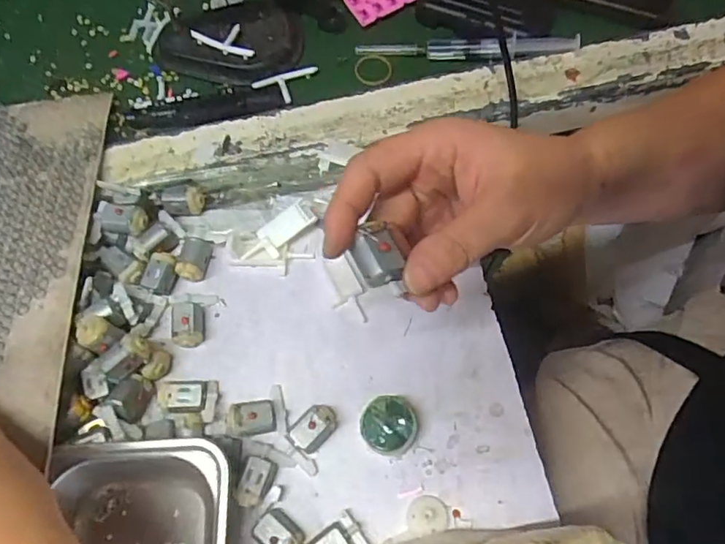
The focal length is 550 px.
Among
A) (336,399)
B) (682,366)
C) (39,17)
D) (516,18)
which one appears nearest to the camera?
(336,399)

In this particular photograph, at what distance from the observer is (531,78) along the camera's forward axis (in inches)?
16.64

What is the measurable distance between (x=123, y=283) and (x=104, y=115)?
14.3 cm

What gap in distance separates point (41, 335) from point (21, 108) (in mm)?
214

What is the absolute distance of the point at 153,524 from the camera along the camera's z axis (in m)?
0.321

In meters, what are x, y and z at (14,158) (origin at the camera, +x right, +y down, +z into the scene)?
(-0.254, -0.083, 0.401)

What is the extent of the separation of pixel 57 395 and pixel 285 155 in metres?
0.218

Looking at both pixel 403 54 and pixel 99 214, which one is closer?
pixel 99 214

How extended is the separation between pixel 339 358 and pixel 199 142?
0.636ft

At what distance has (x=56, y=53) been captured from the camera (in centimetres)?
47.1

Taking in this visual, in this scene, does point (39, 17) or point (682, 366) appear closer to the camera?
point (682, 366)

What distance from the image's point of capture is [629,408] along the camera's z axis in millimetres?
395

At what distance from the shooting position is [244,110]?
0.433m

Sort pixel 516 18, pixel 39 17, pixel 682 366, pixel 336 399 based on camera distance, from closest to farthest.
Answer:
pixel 336 399 < pixel 682 366 < pixel 516 18 < pixel 39 17

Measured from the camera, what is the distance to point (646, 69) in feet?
1.385

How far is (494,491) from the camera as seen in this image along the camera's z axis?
0.325 m

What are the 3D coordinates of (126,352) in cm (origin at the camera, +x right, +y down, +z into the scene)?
(-14.3, 4.8, 33.1)

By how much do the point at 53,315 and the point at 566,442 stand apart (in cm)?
34.7

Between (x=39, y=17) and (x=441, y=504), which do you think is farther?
(x=39, y=17)

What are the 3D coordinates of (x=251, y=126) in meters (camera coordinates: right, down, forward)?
(-0.084, -0.110, 0.416)

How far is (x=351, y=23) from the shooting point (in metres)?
0.466

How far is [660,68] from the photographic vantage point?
42.2 centimetres

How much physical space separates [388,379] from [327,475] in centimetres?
6.9
